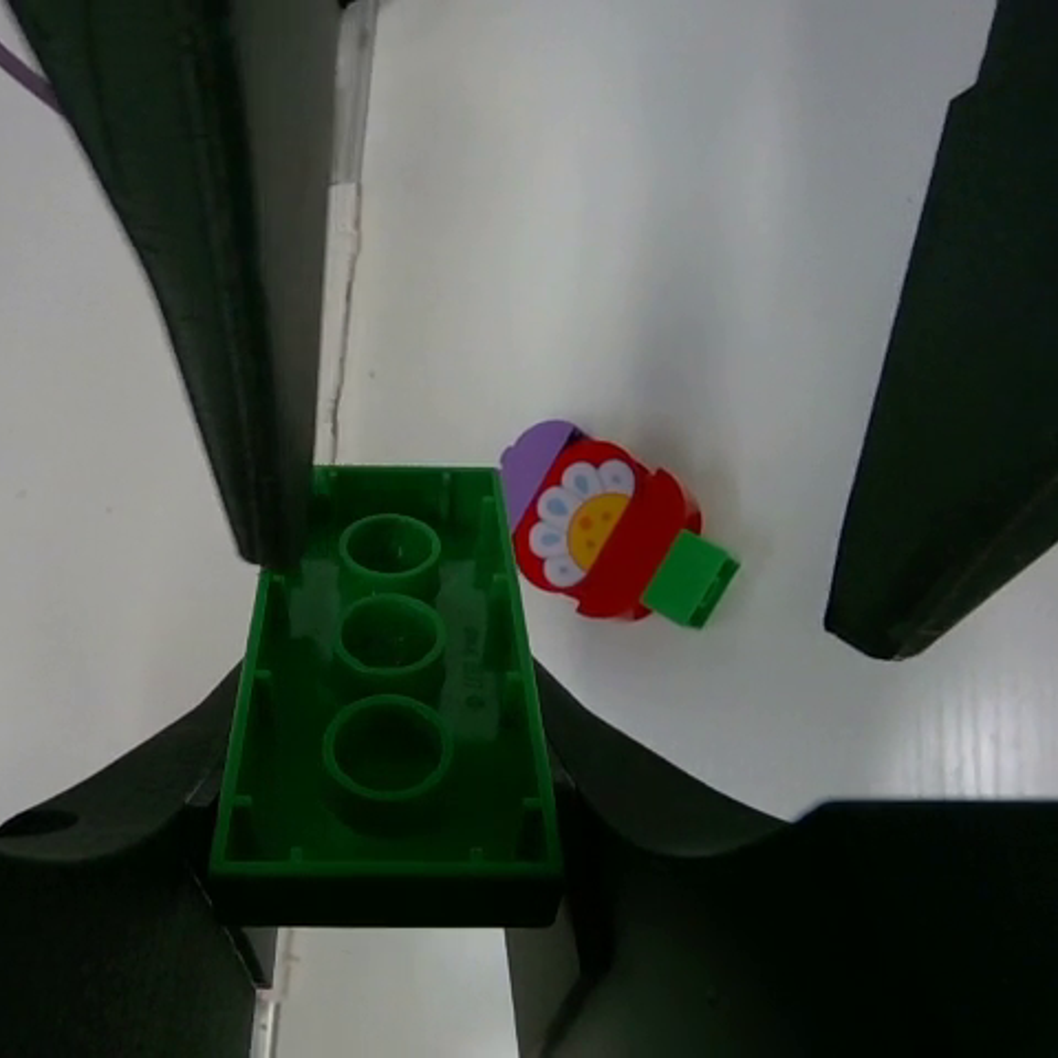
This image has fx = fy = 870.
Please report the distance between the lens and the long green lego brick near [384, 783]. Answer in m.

0.09 meters

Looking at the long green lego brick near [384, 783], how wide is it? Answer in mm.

32 millimeters

